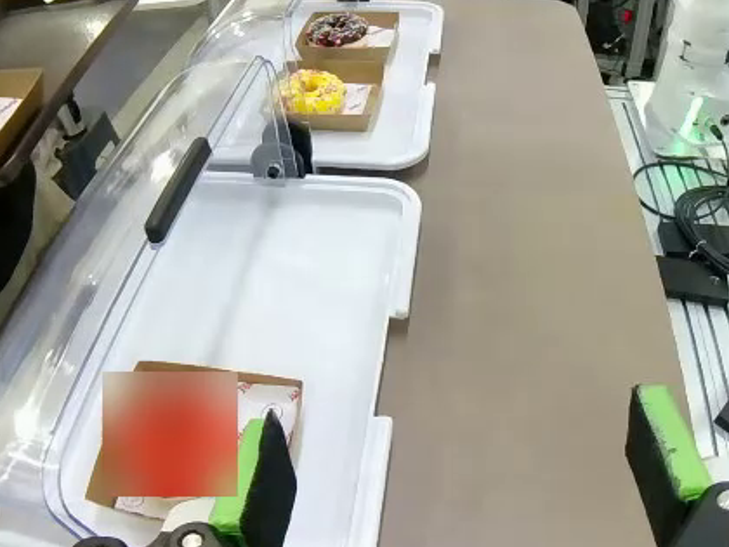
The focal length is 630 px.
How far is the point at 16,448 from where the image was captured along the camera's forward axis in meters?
0.298

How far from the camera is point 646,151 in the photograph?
952mm

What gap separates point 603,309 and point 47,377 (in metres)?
0.460

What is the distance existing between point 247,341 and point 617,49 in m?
2.519

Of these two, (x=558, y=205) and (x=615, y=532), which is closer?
(x=615, y=532)

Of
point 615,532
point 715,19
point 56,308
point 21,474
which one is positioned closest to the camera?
point 21,474

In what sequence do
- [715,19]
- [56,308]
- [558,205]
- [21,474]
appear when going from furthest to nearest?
[715,19]
[558,205]
[56,308]
[21,474]

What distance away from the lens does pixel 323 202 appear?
65.4cm

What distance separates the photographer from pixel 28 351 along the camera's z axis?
344 mm

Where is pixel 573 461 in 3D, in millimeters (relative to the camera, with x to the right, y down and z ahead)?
(159, 147, 455)

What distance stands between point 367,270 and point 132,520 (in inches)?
12.14

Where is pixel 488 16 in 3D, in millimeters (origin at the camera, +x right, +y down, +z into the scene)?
(206, -430, 983)

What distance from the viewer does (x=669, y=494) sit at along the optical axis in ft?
0.326

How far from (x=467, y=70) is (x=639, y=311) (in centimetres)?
46.2

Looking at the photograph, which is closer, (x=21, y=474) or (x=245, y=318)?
(x=21, y=474)

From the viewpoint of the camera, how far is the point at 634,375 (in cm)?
50.2

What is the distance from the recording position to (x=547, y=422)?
18.89 inches

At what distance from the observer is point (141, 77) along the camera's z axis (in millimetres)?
2569

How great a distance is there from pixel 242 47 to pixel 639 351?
0.464 meters

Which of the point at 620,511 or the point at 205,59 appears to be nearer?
the point at 620,511

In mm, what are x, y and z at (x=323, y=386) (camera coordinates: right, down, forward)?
(-33, 92, 506)

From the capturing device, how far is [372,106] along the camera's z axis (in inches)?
30.74

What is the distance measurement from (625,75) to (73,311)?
8.519 feet
